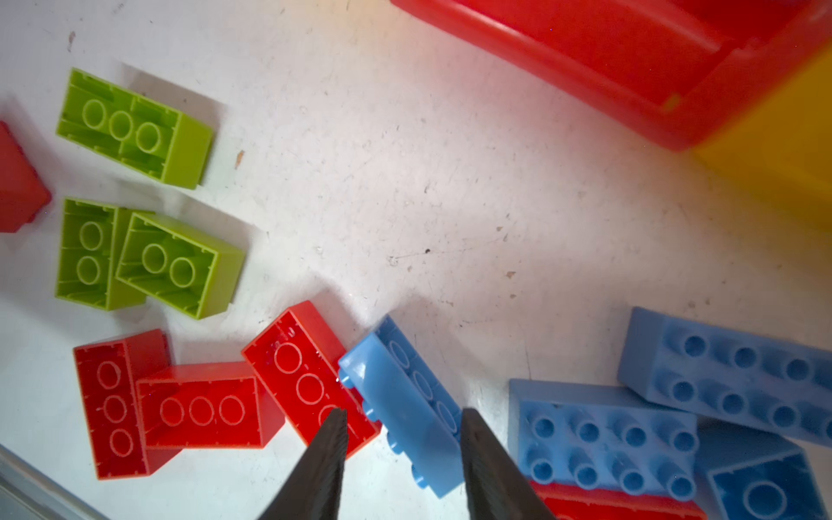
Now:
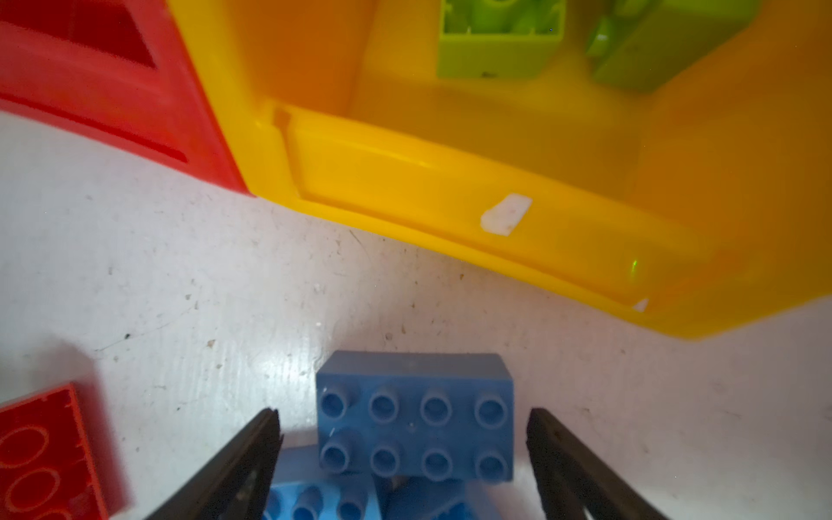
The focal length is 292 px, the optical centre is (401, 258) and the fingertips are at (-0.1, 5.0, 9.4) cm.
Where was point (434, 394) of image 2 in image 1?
[799, 357]
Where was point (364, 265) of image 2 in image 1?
[683, 236]
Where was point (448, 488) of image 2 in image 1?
[777, 440]
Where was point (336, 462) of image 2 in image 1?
[682, 395]
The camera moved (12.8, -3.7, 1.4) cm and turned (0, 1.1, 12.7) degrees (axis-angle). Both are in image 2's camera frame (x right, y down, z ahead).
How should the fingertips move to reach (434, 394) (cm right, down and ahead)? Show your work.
Match in image 1: (799, 357)
Lens distortion: small
Without the rotation = (799, 357) rotated by (0, -1.1, -12.7) degrees = (795, 267)
Parallax in x = 795 − 434 = 361 px
Pixels from centre = 795 − 401 = 394 px
Depth = (focal length × move right − pixels from centre × move ahead) / parallax = (292 × 12.8 − 394 × 1.4) / 361 = (3737.6 − 551.6) / 361 = 3186 / 361 = 8.8 cm
Right of the camera ≈ 1.0 cm
Down from the camera ≈ 3.9 cm
Offset = (right, down, depth) − fingertips = (1.0, 3.9, 8.8) − (-0.1, 5.0, 9.4) = (1.1, -1.1, -0.6) cm
Between the fingers? maybe
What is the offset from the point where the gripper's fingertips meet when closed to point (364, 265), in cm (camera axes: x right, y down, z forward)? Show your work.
Match in image 1: (683, 236)
Lens distortion: small
Without the rotation = (683, 236) rotated by (0, -1.1, -12.7) degrees = (661, 177)
Parallax in x = 661 − 364 = 297 px
Pixels from centre = 661 − 401 = 260 px
Depth = (focal length × move right − pixels from centre × move ahead) / parallax = (292 × 12.8 − 260 × 1.4) / 297 = (3737.6 − 364) / 297 = 3373.6 / 297 = 11.4 cm
Right of the camera = (x − centre x) × depth / focal length = (364 − 401) × 11.4 / 292 = -1.4 cm
Down from the camera = (y − centre y) × depth / focal length = (265 − 258) × 11.4 / 292 = 0.3 cm
Offset = (right, down, depth) − fingertips = (-1.4, 0.3, 11.4) − (-0.1, 5.0, 9.4) = (-1.3, -4.7, 2.0) cm
Between the fingers? no
